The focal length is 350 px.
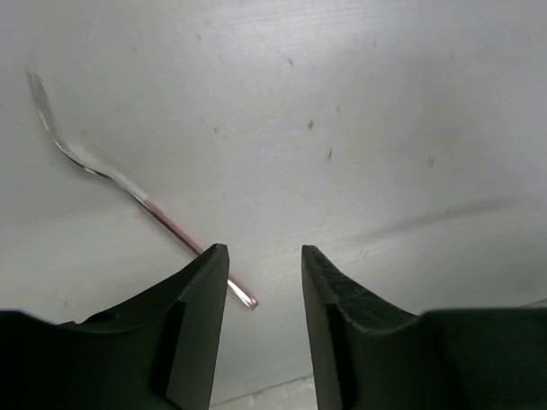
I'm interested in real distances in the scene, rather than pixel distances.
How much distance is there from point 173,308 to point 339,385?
0.040m

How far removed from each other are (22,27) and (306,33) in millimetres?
180

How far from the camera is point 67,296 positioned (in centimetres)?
24.6

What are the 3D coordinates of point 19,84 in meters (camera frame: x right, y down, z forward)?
(-0.159, -0.075, 0.221)

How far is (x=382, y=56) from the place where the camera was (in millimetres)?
264

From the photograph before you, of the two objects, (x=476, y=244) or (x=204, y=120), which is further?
(x=476, y=244)

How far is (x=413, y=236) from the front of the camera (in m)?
0.293

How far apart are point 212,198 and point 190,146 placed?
0.040m

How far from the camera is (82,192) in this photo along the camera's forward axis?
9.37 inches

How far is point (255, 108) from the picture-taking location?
0.252 m

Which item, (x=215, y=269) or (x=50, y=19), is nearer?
(x=215, y=269)

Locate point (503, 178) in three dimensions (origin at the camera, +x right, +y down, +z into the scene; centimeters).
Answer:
(19.9, -2.3, 30.1)

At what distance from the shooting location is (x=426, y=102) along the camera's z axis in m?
0.277

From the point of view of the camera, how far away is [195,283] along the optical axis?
98 millimetres

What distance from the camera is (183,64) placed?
0.238 metres

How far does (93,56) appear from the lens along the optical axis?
22.7cm

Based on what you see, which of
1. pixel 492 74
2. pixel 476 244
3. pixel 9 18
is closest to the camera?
pixel 9 18

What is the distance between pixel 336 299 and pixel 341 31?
22.9 cm

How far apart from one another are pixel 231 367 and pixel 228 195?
0.139 m

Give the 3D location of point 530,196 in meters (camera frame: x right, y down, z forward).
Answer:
(0.229, -0.008, 0.310)

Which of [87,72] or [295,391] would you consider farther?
[295,391]

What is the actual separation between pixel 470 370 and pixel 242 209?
0.773 feet

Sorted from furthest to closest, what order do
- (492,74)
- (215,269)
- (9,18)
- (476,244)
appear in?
(476,244), (492,74), (9,18), (215,269)
